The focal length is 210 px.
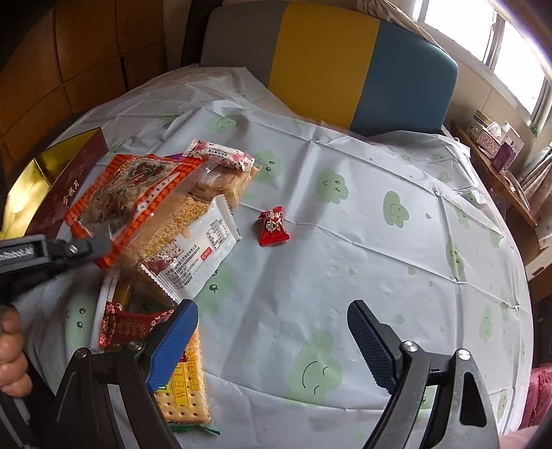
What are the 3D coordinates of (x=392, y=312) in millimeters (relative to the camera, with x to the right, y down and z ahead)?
(116, 85, 174)

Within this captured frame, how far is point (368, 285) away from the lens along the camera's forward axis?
0.190m

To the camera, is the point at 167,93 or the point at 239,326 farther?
the point at 167,93

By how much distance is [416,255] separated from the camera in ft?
0.720

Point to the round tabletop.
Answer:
[345,242]

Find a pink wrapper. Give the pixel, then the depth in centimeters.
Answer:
(221,153), 22.2 centimeters

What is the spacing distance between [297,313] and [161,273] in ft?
0.371

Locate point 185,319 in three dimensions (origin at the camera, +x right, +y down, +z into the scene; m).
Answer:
(-0.044, 0.046, 0.090)

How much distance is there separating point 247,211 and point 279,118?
232mm

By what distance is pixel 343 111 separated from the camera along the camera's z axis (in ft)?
2.408

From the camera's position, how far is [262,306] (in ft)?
0.547

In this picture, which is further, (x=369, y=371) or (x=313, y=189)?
(x=313, y=189)

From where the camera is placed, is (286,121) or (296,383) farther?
(286,121)

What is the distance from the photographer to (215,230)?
6.82 inches

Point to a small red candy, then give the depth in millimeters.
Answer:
[273, 226], 205 millimeters

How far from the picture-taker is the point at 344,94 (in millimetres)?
685

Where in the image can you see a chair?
(328, 61)

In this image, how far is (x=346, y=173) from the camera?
0.285 m

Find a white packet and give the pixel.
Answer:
[196,256]

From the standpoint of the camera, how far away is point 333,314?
16.9 centimetres

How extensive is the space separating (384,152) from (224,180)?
0.302 metres

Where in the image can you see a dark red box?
(65, 186)

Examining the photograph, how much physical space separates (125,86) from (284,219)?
1.312m
